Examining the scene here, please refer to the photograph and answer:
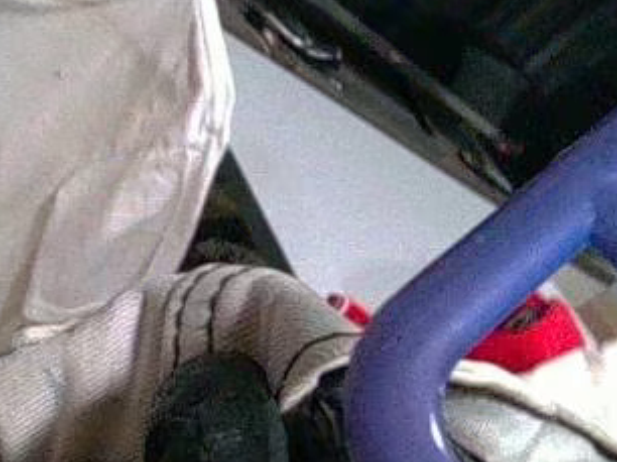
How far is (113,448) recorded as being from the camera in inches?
4.39

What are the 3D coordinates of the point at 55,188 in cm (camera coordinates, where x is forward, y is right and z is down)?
(55.8, -17.6, -2.9)

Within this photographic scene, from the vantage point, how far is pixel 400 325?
68 mm

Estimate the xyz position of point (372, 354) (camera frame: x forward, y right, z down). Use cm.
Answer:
(6.8, 0.5, 1.0)

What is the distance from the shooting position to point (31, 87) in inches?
21.34

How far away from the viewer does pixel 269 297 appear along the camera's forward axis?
0.106m

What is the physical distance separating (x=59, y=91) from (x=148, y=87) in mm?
69

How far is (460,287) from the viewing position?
6.9cm

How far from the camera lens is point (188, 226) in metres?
0.516

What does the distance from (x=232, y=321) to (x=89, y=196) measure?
1.472ft

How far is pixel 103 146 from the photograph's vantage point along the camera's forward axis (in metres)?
0.539

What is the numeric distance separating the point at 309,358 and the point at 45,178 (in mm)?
513

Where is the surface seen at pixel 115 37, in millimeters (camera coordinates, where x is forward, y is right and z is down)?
(522, -123, -122)

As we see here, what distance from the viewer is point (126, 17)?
51.6cm

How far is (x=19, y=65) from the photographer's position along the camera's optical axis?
1.766ft

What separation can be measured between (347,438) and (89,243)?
48.7 cm
